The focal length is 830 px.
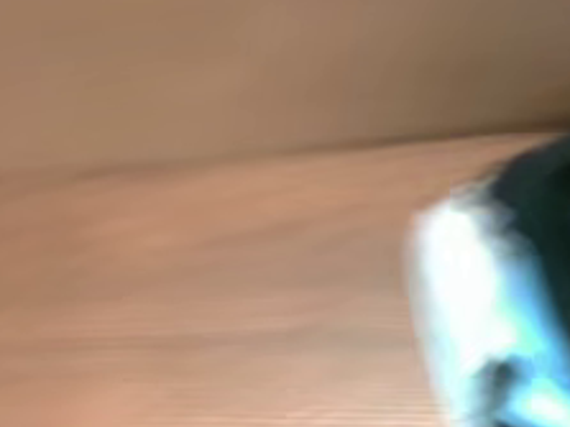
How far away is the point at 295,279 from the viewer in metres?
0.636

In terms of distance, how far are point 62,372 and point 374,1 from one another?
1.181 feet

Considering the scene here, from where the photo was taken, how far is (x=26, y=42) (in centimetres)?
57.5

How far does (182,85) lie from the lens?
0.617 metres

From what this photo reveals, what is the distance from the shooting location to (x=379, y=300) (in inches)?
24.17

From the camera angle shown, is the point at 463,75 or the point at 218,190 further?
the point at 218,190

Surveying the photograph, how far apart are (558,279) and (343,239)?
0.786ft

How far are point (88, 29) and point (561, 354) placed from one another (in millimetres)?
361

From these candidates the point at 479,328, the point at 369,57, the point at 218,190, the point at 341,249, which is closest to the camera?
the point at 479,328

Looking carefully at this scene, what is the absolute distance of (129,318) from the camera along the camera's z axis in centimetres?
65.0

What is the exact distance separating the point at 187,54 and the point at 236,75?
4.0 centimetres

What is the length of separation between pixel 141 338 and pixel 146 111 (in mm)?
178

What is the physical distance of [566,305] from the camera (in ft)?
1.394

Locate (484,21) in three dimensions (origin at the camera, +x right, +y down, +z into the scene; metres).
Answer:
(0.124, -0.121, 0.550)

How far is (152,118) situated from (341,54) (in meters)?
0.165

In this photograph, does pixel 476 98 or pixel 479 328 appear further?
pixel 476 98

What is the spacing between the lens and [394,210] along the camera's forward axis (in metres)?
0.650

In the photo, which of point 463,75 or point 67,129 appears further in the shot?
point 67,129

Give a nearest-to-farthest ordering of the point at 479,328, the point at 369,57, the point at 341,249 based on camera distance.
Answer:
the point at 479,328 < the point at 369,57 < the point at 341,249

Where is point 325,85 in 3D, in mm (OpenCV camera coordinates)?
(28, -92, 613)

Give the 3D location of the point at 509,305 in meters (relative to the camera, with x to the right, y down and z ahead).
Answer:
(0.133, 0.056, 0.511)

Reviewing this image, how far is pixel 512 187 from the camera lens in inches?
18.70

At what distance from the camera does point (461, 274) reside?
0.537 meters
